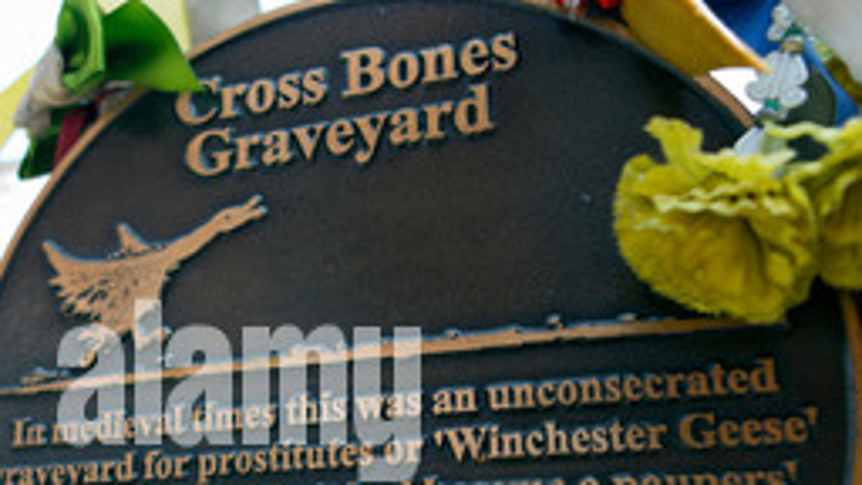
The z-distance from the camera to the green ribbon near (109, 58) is 23 in.
